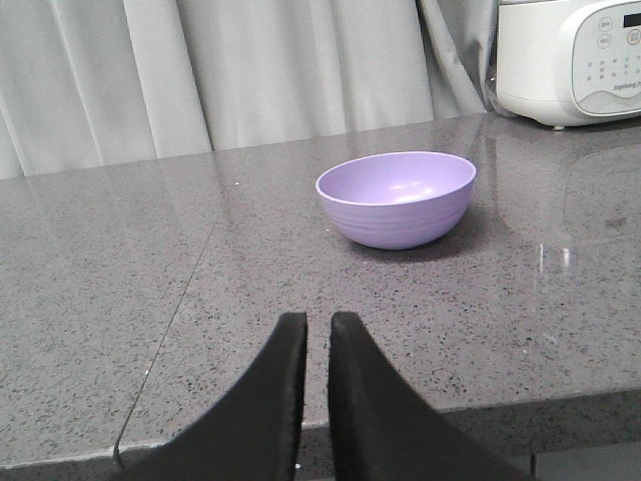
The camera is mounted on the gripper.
Measured from the camera, the farther of the surface at (250, 267) and the surface at (145, 152) is the surface at (145, 152).
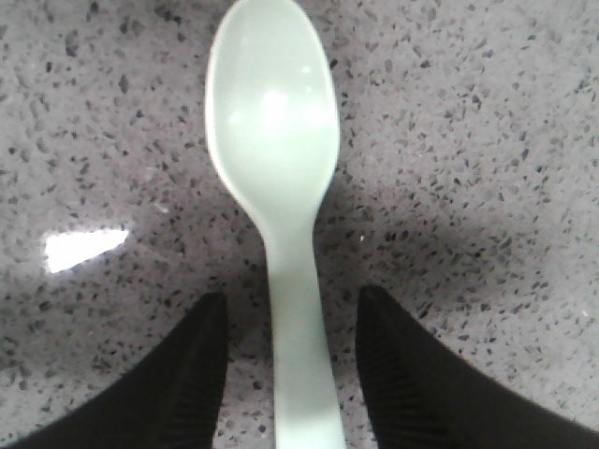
Measured from the camera, the farther of the surface at (291, 318) and the surface at (584, 316) is the surface at (584, 316).
